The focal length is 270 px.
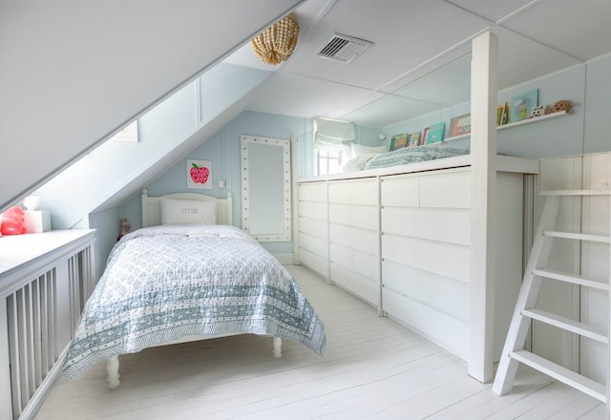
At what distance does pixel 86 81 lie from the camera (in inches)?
25.3

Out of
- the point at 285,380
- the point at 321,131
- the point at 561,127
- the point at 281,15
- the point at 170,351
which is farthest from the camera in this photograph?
the point at 321,131

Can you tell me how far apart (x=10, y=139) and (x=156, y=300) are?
997 mm

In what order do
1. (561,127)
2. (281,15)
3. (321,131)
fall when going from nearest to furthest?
(281,15) < (561,127) < (321,131)

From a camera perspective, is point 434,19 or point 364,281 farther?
point 364,281

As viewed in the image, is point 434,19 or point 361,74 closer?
point 434,19

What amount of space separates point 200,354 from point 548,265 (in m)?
2.19

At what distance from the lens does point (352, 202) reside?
103 inches

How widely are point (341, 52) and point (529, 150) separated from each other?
211 centimetres

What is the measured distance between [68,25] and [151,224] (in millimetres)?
2969

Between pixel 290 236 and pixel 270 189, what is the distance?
29.0 inches

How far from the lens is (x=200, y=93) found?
2.28m

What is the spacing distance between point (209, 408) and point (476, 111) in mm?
1985

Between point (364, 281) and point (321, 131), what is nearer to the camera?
point (364, 281)

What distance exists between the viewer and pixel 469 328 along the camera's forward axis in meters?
1.52

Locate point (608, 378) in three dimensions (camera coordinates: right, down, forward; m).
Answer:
(1.22, 0.68, 1.09)

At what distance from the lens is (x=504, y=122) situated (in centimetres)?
279

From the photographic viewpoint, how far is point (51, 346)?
1.47 m

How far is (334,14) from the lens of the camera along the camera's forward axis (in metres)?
1.75

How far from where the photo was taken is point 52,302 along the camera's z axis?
1.46 m

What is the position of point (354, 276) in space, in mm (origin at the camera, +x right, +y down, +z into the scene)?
(476, 642, 2621)

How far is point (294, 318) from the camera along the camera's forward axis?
1571 mm

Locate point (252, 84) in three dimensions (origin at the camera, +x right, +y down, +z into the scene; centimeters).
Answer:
(-49, -116, 250)
